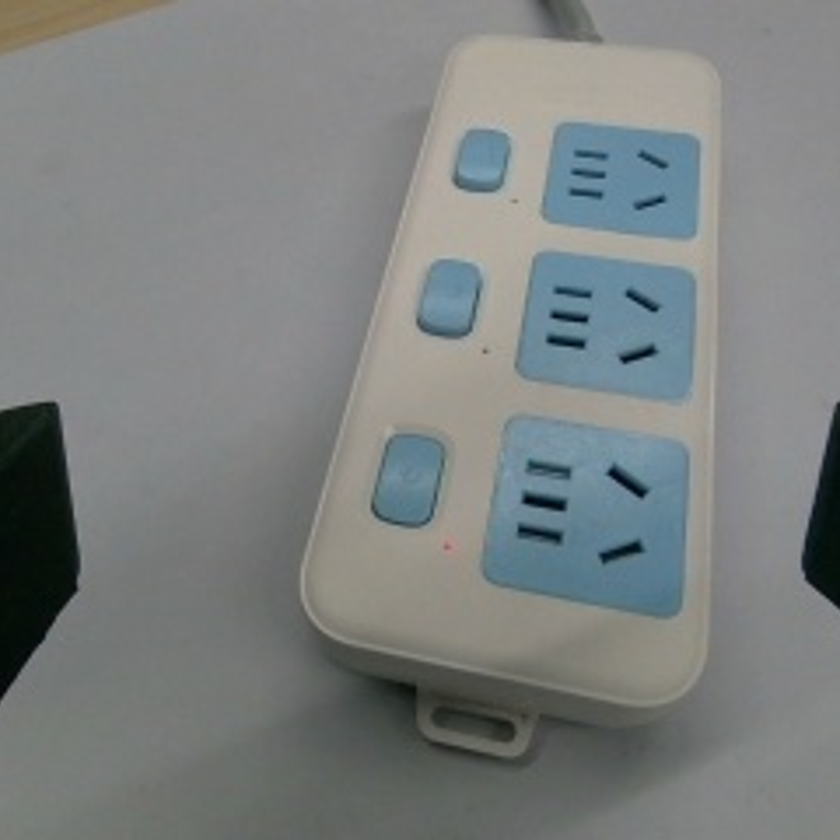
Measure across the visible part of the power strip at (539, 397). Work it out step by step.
Actual size ≈ 7.0 cm
Edge pixels: (352, 392), (713, 402)
Size in the image = √((713 − 352)² + (402 − 392)²) = 361 px
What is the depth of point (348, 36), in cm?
25.2
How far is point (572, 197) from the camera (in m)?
0.173
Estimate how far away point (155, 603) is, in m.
0.164
